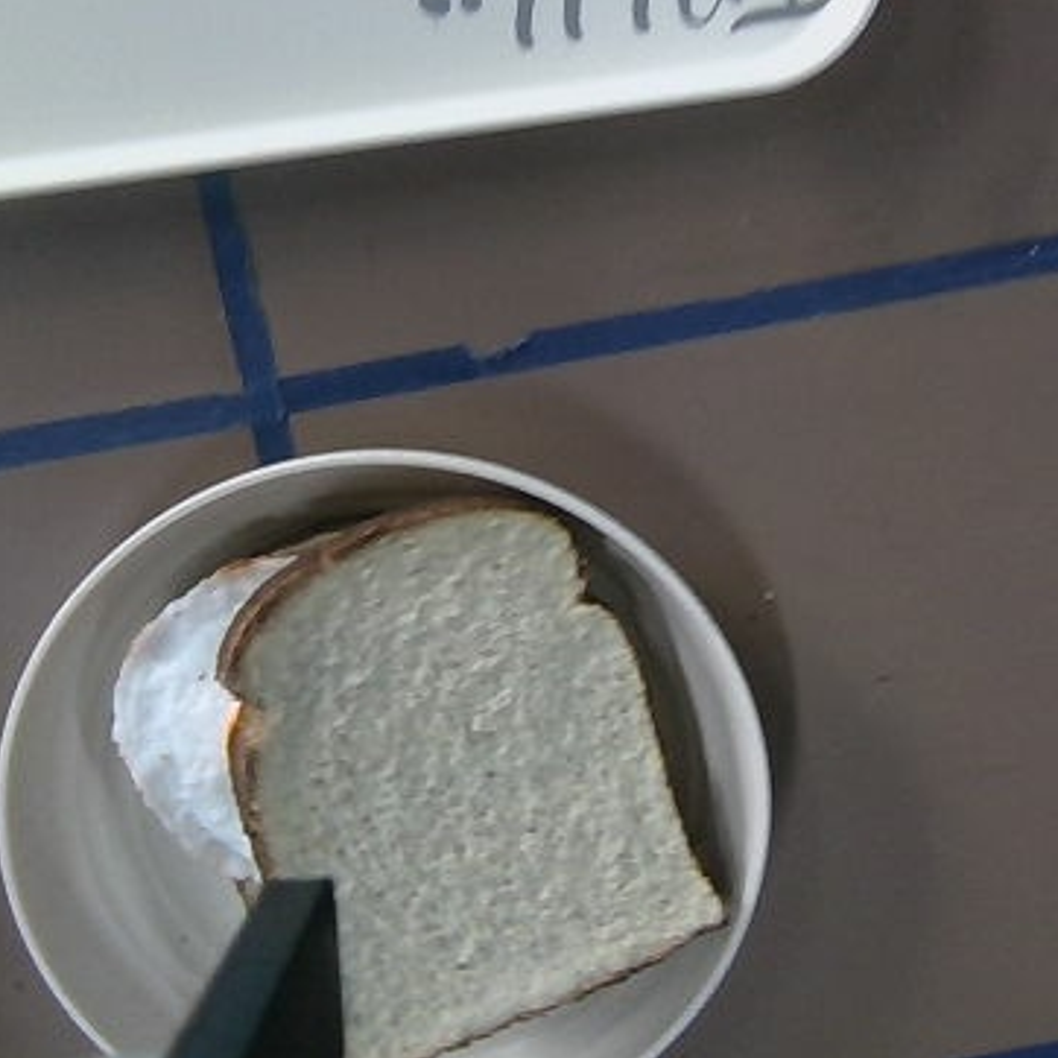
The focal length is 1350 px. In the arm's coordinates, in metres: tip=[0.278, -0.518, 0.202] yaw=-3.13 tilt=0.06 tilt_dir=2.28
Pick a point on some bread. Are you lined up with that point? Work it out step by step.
Bread: pixel (445, 752)
Where the gripper would land: (661, 521)
Error right in the image ≈ -0.056 m
Error up in the image ≈ -0.049 m
Image right, in the arm's axes = (cos(yaw), sin(yaw)) = (cos(-3.13), sin(-3.13)) = (-1.000, -0.012)
Image up, in the arm's axes = (-sin(yaw), cos(yaw)) = (0.012, -1.000)
Move = error right * image right + error up * image up = -0.056 * (-1.000, -0.012) + (-0.049) * (0.012, -1.000) = (0.055, 0.050) m
Target = tip + move = (0.278, -0.518) + (0.055, 0.050) = (0.333, -0.468) m
Length of the move = sqrt(0.055^2 + 0.050^2) = 0.074 m
Lined up (within 0.02 m)? 0.074 >= 0.02, so no
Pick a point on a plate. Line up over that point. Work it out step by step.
Plate: pixel (127, 922)
Where the gripper would land: (661, 521)
Error right in the image ≈ -0.147 m
Error up in the image ≈ -0.107 m
Image right, in the arm's axes = (cos(yaw), sin(yaw)) = (cos(-3.13), sin(-3.13)) = (-1.000, -0.012)
Image up, in the arm's axes = (-sin(yaw), cos(yaw)) = (0.012, -1.000)
Move = error right * image right + error up * image up = -0.147 * (-1.000, -0.012) + (-0.107) * (0.012, -1.000) = (0.146, 0.109) m
Target = tip + move = (0.278, -0.518) + (0.146, 0.109) = (0.424, -0.409) m
Length of the move = sqrt(0.146^2 + 0.109^2) = 0.182 m
Lined up to begin with (within 0.02 m)? 0.182 >= 0.02, so no
